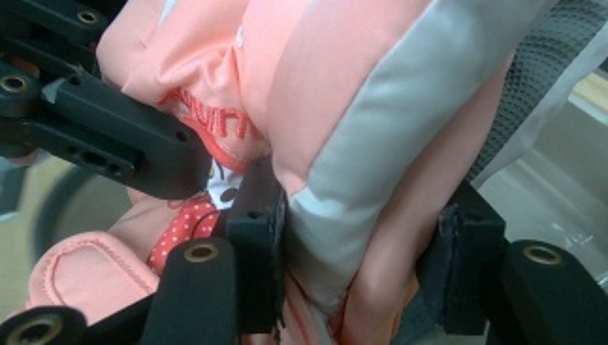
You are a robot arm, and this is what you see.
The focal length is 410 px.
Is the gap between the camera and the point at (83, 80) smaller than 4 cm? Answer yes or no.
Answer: no
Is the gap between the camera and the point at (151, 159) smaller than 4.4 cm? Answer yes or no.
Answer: no
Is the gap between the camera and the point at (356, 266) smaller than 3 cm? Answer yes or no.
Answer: no
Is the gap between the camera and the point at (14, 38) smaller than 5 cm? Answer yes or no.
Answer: no
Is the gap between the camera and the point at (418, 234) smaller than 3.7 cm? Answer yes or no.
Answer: no
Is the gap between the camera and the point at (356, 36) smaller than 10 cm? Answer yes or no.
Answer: yes
